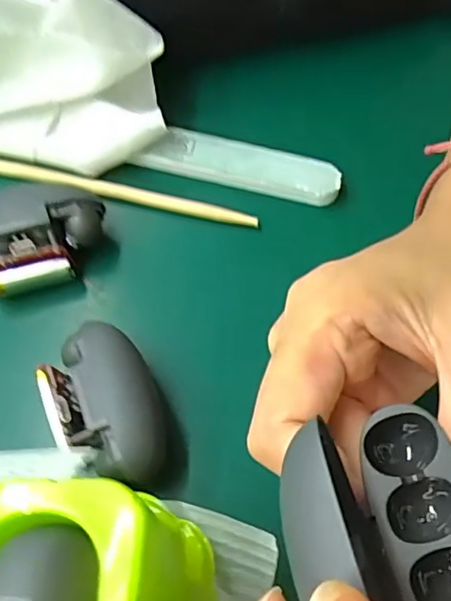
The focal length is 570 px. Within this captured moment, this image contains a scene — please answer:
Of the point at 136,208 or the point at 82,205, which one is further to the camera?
the point at 136,208

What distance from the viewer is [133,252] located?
269 mm

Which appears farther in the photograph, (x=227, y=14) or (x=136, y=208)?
(x=227, y=14)

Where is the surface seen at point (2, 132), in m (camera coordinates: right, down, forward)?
(-0.098, -0.071, 0.291)

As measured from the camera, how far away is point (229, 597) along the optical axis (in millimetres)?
170

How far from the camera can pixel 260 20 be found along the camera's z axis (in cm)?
31.7

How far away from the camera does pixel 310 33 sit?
32.6cm

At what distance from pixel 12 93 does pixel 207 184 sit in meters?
0.092

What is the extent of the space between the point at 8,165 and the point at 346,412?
8.28 inches

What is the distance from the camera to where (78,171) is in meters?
0.288

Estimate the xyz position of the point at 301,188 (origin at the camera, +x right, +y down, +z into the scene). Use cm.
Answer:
(3.6, -4.9, 27.4)

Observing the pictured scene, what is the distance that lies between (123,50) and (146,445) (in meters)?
0.172

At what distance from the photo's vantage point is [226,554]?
0.565 ft

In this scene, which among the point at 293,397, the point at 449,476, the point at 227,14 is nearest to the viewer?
the point at 449,476

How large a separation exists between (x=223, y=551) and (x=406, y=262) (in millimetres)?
106

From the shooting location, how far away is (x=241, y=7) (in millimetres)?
312

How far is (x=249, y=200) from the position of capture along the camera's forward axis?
28.6 centimetres

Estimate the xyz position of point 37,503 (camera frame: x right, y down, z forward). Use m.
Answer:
(-0.042, 0.046, 0.124)

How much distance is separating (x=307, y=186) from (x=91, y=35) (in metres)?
0.109

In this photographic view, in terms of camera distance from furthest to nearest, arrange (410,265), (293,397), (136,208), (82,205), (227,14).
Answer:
1. (227,14)
2. (136,208)
3. (82,205)
4. (410,265)
5. (293,397)

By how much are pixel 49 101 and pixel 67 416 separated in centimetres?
14.9

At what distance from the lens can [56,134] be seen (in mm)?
287
